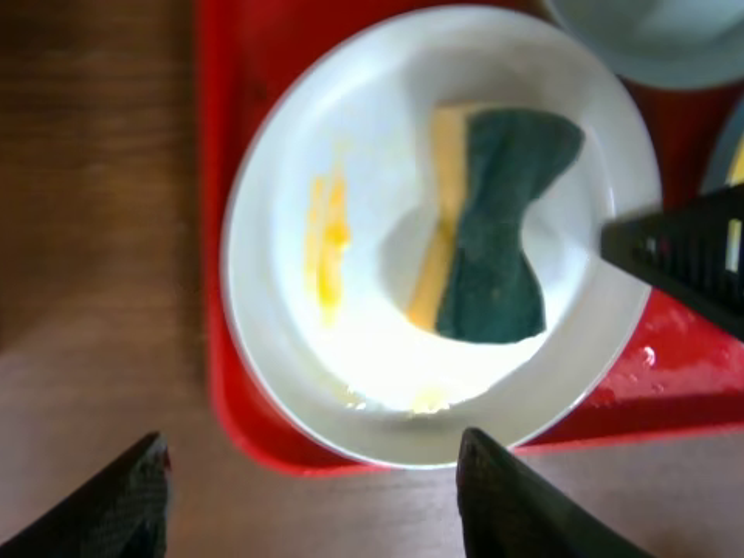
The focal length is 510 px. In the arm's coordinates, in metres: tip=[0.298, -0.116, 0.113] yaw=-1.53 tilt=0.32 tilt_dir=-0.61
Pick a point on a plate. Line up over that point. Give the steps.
Plate: pixel (349, 369)
Spot straight below the gripper: (260, 307)
Offset right in the picture ≈ 0.040 m
Offset up in the picture ≈ -0.033 m
Picture right, in the arm's axes = (cos(yaw), sin(yaw)) = (cos(-1.53), sin(-1.53)) = (0.041, -0.999)
Picture up, in the arm's axes = (-sin(yaw), cos(yaw)) = (0.999, 0.041)
Move = offset right · picture right + offset up · picture up = 0.040 · (0.041, -0.999) + (-0.033) · (0.999, 0.041) = (-0.031, -0.041) m
New position = tip + move = (0.298, -0.116) + (-0.031, -0.041) = (0.267, -0.157) m
Distance to move = √((-0.031)² + (-0.041)²) = 0.051 m
Lined up before moving (within 0.02 m)? 0.051 ≥ 0.02, so no
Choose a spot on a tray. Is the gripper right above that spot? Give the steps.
Tray: pixel (679, 388)
Spot straight below the gripper: (260, 307)
Offset right in the picture ≈ 0.223 m
Offset up in the picture ≈ -0.056 m
Picture right, in the arm's axes = (cos(yaw), sin(yaw)) = (cos(-1.53), sin(-1.53)) = (0.041, -0.999)
Picture up, in the arm's axes = (-sin(yaw), cos(yaw)) = (0.999, 0.041)
Move = offset right · picture right + offset up · picture up = 0.223 · (0.041, -0.999) + (-0.056) · (0.999, 0.041) = (-0.047, -0.225) m
New position = tip + move = (0.298, -0.116) + (-0.047, -0.225) = (0.251, -0.341) m
Distance to move = √((-0.047)² + (-0.225)²) = 0.230 m
Lined up (within 0.02 m)? 0.230 ≥ 0.02, so no
